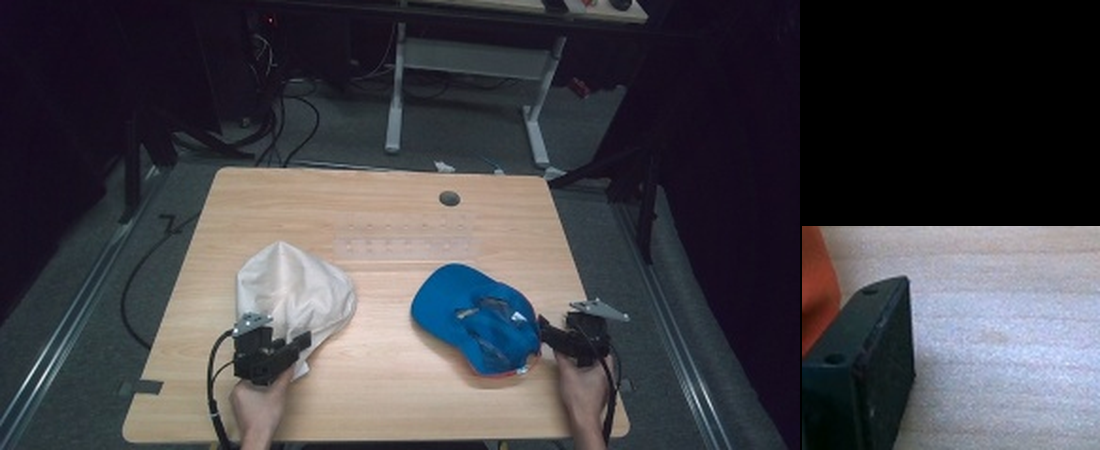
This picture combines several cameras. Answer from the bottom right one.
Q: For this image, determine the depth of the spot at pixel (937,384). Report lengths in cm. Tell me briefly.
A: Around 11.0 centimeters.
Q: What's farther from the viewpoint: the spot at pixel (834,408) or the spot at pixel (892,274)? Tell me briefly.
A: Looks like the spot at pixel (892,274).
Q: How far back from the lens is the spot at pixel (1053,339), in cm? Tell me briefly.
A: Approximately 11.1 centimeters.
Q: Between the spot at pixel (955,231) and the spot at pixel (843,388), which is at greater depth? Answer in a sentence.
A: I think the spot at pixel (955,231).
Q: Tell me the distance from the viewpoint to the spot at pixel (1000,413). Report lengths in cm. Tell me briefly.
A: Estimated at 10.6 centimeters.
